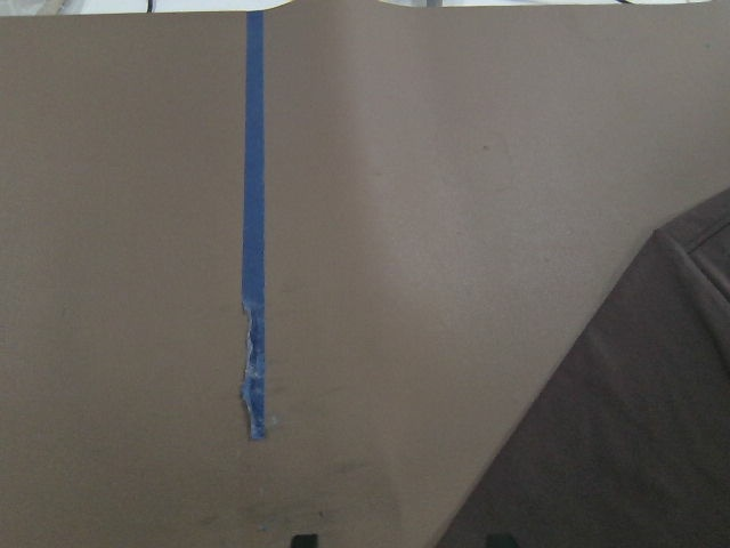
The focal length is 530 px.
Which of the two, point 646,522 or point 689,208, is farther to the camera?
point 689,208

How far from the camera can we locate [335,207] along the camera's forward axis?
0.259 metres

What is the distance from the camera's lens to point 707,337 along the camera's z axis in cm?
23.4

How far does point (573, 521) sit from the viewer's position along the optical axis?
0.197m

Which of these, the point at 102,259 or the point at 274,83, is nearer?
the point at 102,259

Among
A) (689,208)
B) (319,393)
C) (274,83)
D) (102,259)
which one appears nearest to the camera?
(319,393)

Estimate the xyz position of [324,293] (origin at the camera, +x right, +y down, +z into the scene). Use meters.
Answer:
(-0.018, 0.008, 0.237)

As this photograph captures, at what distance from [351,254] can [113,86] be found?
0.551ft

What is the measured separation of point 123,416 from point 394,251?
13.3 cm

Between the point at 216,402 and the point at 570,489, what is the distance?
14.2cm

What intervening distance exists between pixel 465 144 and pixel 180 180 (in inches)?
5.82

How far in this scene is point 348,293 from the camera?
0.237 meters

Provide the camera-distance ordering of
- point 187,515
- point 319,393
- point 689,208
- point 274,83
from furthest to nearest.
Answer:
point 274,83
point 689,208
point 319,393
point 187,515

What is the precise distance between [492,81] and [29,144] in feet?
0.823

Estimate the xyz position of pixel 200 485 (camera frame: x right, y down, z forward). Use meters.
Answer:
(-0.061, 0.078, 0.197)

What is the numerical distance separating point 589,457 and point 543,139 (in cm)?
16.4

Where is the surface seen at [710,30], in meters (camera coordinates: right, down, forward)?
(0.220, -0.158, 0.336)

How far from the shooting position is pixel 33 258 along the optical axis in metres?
0.239

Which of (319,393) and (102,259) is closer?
(319,393)

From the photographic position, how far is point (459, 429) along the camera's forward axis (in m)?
0.211

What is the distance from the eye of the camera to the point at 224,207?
256mm

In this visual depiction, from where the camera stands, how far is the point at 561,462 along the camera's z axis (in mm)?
206

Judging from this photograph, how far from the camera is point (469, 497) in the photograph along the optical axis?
199mm
